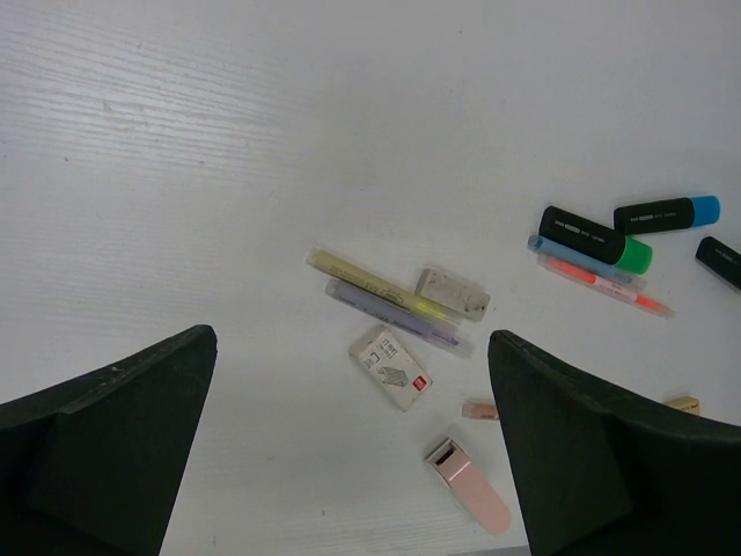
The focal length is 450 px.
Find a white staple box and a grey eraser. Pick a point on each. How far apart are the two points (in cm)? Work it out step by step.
White staple box: at (394, 367), depth ≈ 30.5 cm
Grey eraser: at (453, 293), depth ≈ 32.1 cm
Gap in the image plane ≈ 6.5 cm
Depth gap = 32.1 - 30.5 = 1.6 cm
Distance = √(gap in the image plane² + depth gap²) = √(6.5² + 1.6²) = 6.7 cm
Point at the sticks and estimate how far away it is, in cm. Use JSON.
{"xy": [371, 282], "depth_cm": 30.3}
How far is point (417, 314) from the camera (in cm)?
31.9
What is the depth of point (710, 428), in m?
0.07
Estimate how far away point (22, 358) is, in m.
0.25
